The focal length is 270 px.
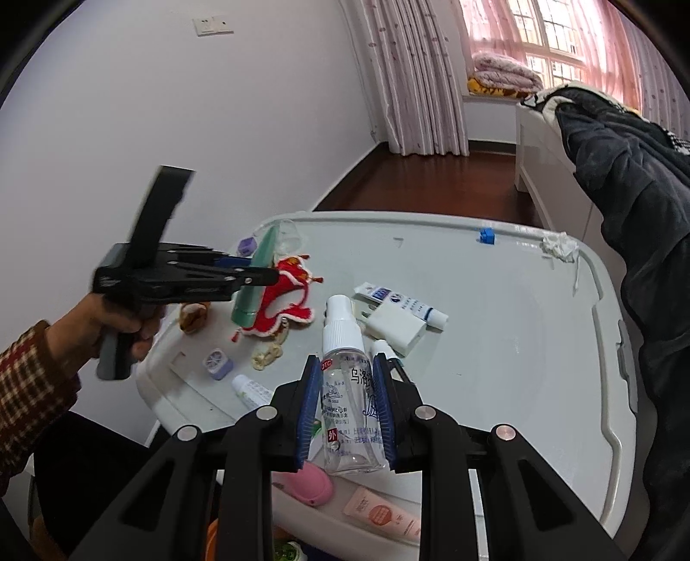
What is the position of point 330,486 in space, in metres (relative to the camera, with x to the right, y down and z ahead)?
(-0.014, 0.152, 0.177)

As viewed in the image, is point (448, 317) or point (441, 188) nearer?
point (448, 317)

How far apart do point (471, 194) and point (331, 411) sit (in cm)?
139.1

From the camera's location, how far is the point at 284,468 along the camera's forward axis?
64 millimetres

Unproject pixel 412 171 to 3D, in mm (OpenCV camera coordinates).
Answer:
(405, -811, 1518)

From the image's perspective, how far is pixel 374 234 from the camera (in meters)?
0.416

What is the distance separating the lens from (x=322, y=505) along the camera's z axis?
6.67 inches

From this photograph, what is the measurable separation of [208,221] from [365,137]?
1344mm

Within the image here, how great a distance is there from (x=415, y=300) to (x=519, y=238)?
20.7 centimetres

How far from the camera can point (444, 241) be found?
1.189 feet

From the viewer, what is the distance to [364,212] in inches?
17.91

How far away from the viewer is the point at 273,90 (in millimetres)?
759

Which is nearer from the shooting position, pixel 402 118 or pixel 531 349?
pixel 531 349

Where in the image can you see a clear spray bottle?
[349, 401]

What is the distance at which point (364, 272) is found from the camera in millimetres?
359

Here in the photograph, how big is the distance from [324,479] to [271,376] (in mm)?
131

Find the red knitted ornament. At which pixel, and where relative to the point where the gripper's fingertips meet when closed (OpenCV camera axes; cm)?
(293, 297), offset (-7.6, -3.9, 23.0)

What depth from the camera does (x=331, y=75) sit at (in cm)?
106.2

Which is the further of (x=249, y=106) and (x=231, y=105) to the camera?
(x=249, y=106)
